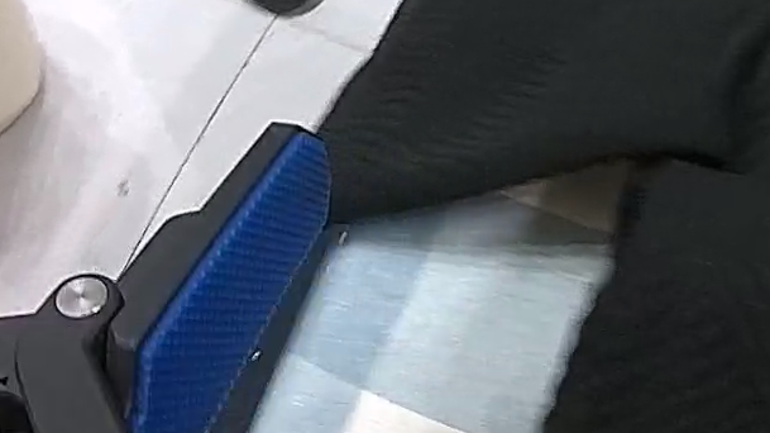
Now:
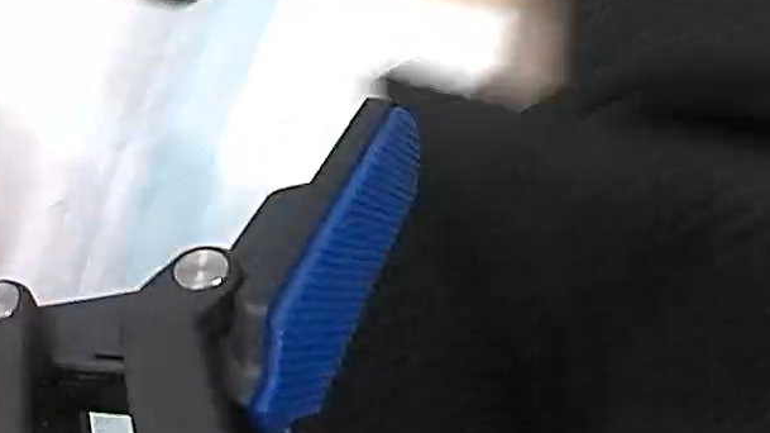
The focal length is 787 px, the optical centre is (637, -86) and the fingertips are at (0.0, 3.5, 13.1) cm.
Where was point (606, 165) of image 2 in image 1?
[699, 217]
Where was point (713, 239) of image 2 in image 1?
out of view
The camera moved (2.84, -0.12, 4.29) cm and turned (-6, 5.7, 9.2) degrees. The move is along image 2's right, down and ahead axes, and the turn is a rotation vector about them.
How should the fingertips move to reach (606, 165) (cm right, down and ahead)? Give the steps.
Match in image 1: (699, 217)
Lens distortion: too large to triangulate
Depth by eye ~ 17.5 cm
Right of the camera ~ -0.7 cm
Down from the camera ~ 5.8 cm
From the fingertips = (right, down, depth) - fingertips = (-0.7, 5.8, 17.5) - (0.0, 3.5, 13.1) = (-0.7, 2.3, 4.4) cm
If I closed now, would that point be between the fingertips? no
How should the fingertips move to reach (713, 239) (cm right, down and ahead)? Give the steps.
Match in image 1: out of view, so can't triangulate
Depth by eye ~ 17.2 cm
Right of the camera ~ 1.8 cm
Down from the camera ~ 7.6 cm
From the fingertips = (right, down, depth) - fingertips = (1.8, 7.6, 17.2) - (0.0, 3.5, 13.1) = (1.8, 4.1, 4.1) cm
If I closed now, would that point be between the fingertips? no
